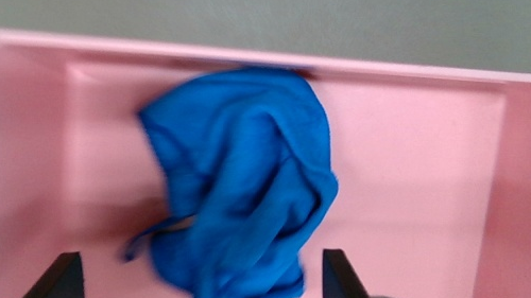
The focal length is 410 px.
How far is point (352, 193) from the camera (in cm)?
29.3
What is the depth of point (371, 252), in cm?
30.0
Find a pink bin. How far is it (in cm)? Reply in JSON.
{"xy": [447, 215], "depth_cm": 29.8}
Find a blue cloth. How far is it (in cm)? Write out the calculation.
Location: (240, 136)
Endpoints: (166, 184), (332, 198)
Size in the image = √((332 - 166)² + (198 - 184)²) = 167 px
Actual size ≈ 10.8 cm
Depth = focal length × actual size / size in the image = 410 × 10.8 / 167 = 26.5 cm
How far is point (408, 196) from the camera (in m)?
0.29
